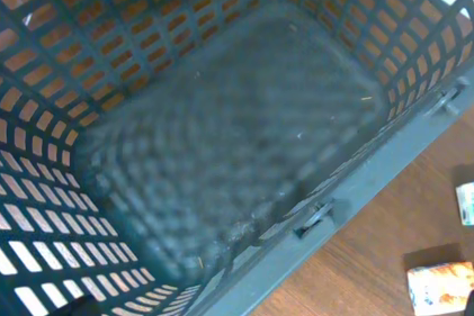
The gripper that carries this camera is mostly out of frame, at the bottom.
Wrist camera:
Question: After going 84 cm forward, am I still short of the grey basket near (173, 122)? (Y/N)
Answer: N

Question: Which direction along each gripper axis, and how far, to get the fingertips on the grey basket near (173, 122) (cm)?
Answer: left 12.9, then down 4.8, then forward 33.5

